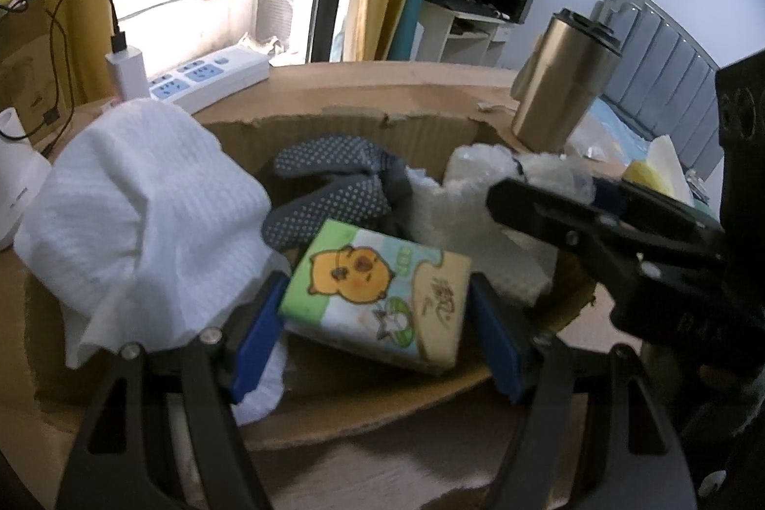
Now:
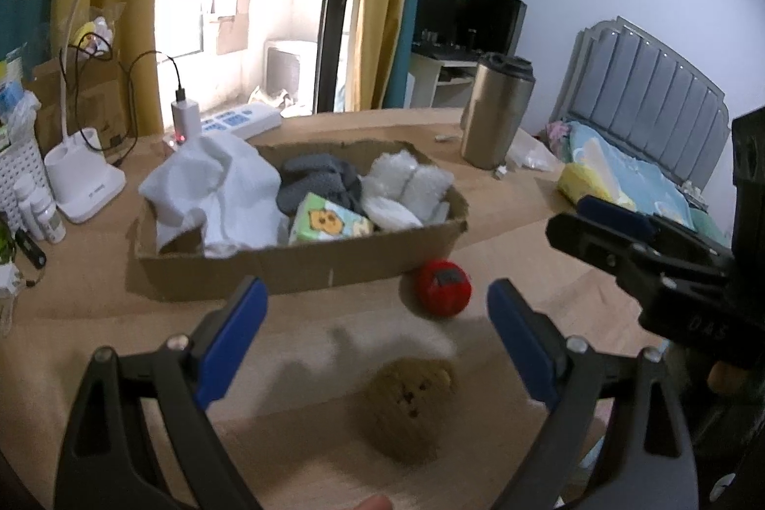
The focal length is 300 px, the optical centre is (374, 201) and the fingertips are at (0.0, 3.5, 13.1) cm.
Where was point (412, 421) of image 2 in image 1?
out of view
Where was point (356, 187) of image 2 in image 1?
[405, 203]
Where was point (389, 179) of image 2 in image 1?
[481, 185]
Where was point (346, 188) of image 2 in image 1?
[390, 206]
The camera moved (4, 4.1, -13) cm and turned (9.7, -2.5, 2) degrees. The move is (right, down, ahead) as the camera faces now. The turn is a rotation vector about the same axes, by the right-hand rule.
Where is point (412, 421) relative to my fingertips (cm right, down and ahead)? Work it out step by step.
Same point in image 1: out of view, so can't triangulate
Estimated depth ~ 14.0 cm
Right of the camera ~ 2.2 cm
Down from the camera ~ 13.0 cm
Offset = (right, down, depth) - fingertips = (2.2, 13.0, 14.0) - (0.0, 3.5, 13.1) = (2.2, 9.5, 0.9) cm
If I closed now, would that point be between the fingertips? no
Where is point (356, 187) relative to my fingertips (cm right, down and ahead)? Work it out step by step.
Same point in image 1: (405, 203)
Lens distortion: small
Corrected for the turn = (405, 203) rotated by (-9.7, 2.5, -2) degrees = (420, 253)
Disparity in y = 253 - 187 = 66 px
Pixels from centre = 253 - 201 = 52 px
Depth = (focal length * move down - pixels from centre * move ahead) / disparity = (300 * 4.1 - 52 * (-13)) / 66 = (1230 - (-676)) / 66 = 1906 / 66 = 28.9 cm
Right of the camera = (x - centre x) * depth / focal length = (356 - 374) * 28.9 / 300 = -1.7 cm
Down from the camera = (y - centre y) * depth / focal length = (187 - 201) * 28.9 / 300 = -1.3 cm
Offset = (right, down, depth) - fingertips = (-1.7, -1.3, 28.9) - (0.0, 3.5, 13.1) = (-1.7, -4.8, 15.8) cm
If I closed now, would that point be between the fingertips? no
